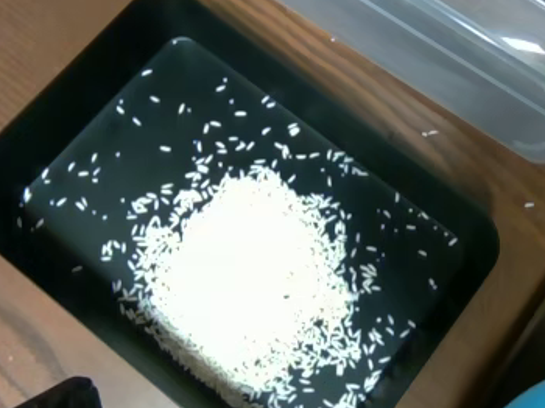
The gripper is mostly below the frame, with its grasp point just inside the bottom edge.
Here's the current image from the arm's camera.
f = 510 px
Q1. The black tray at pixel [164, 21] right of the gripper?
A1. No

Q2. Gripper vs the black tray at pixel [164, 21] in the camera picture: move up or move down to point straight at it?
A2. up

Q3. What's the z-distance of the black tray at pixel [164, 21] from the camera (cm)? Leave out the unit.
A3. 33.1

